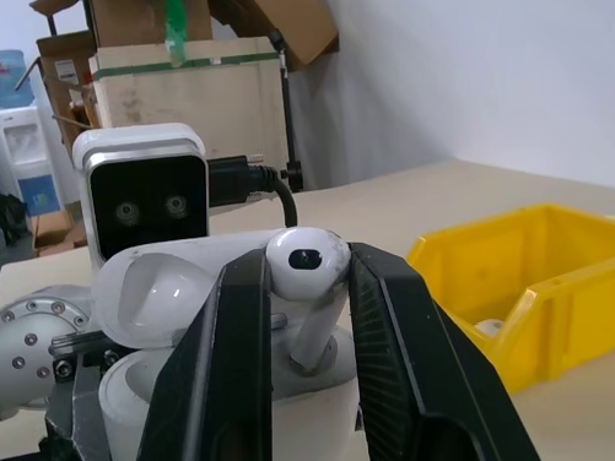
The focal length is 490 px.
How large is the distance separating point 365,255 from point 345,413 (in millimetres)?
41

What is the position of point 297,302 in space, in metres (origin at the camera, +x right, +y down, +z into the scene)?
(-0.002, 0.014, 0.095)

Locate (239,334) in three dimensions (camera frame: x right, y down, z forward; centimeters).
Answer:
(-0.9, 1.4, 6.7)

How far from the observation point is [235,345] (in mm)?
65

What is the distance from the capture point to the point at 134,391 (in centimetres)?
11.0

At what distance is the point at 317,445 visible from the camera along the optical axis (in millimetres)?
108

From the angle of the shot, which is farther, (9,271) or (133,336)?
(9,271)

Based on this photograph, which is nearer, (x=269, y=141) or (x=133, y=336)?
(x=133, y=336)

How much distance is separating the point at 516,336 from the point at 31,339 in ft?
0.876

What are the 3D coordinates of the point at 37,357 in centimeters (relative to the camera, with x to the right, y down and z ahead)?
(-12.2, 5.8, 21.1)

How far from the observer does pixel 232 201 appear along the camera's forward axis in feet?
0.654

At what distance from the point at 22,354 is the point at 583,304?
32.5 cm

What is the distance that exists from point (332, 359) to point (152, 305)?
52 mm

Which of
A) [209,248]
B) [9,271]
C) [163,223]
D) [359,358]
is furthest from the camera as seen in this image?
[9,271]

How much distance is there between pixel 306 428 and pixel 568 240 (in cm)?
39.4

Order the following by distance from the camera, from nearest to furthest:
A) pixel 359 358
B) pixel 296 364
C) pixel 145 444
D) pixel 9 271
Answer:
pixel 145 444 < pixel 359 358 < pixel 296 364 < pixel 9 271

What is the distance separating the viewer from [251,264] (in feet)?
0.283

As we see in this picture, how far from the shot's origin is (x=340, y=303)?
9.7 centimetres

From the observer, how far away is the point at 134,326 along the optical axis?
0.123 meters

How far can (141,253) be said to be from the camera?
0.136 meters

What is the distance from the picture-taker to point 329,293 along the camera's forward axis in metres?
0.094

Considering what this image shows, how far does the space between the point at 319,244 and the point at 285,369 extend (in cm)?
3.0

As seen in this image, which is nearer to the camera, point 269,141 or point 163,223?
point 163,223
